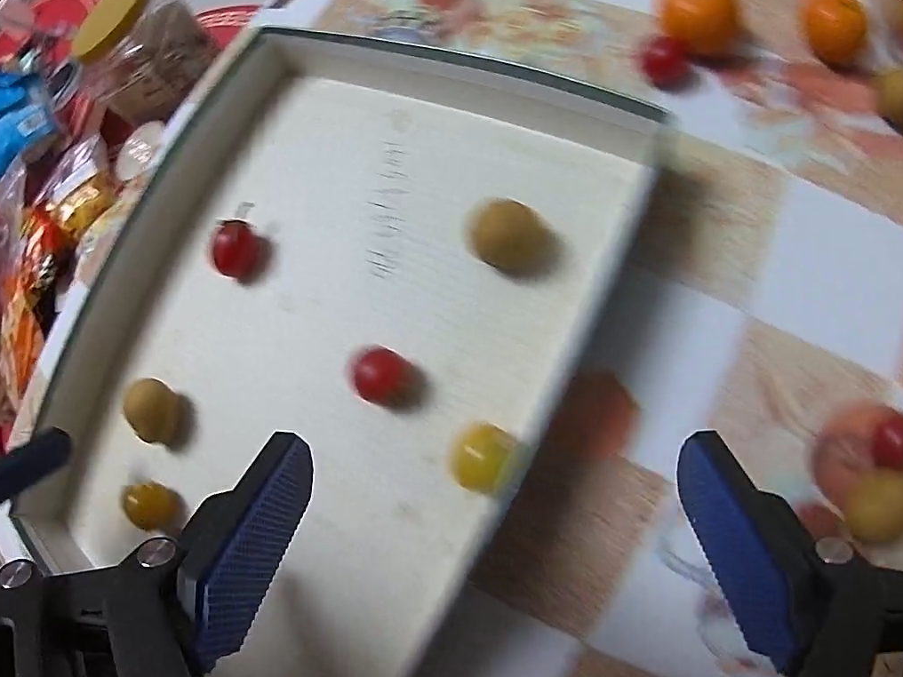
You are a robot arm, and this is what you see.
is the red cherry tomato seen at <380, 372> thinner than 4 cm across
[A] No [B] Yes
B
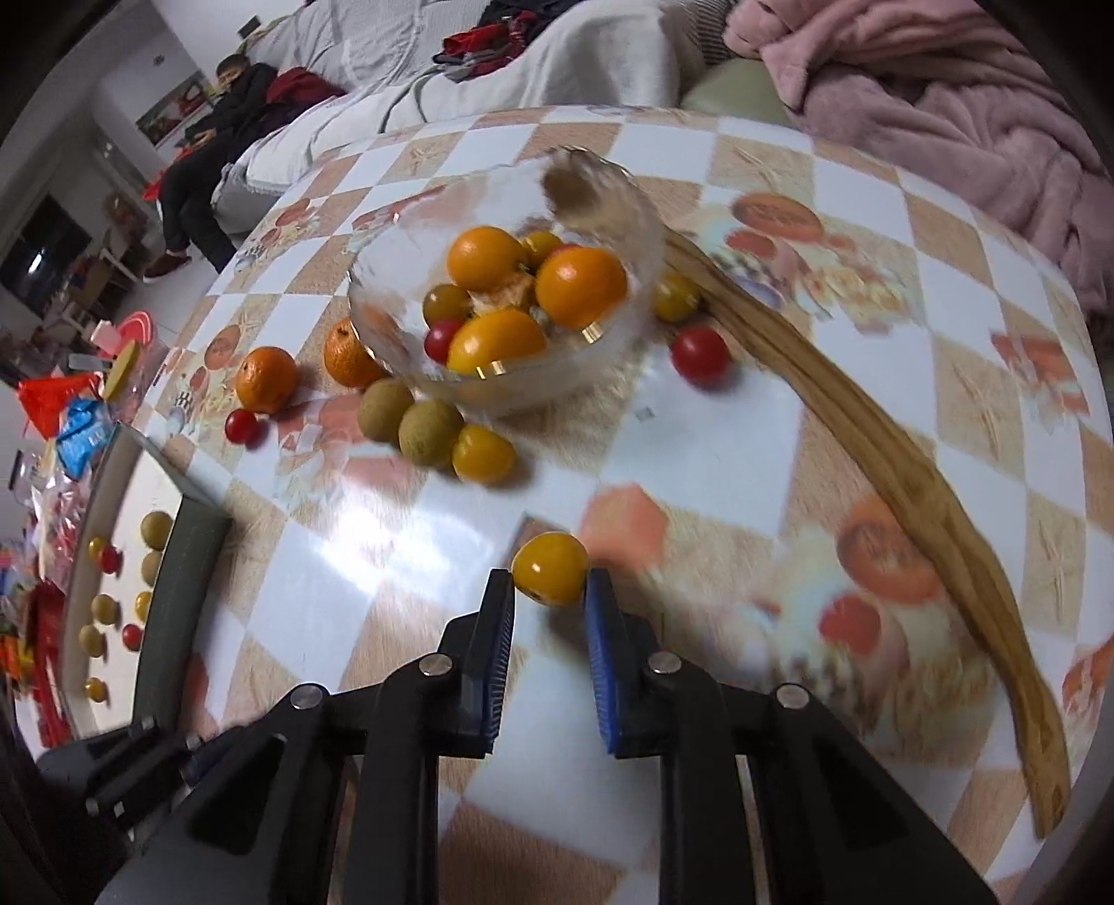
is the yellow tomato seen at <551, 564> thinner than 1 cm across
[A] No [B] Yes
A
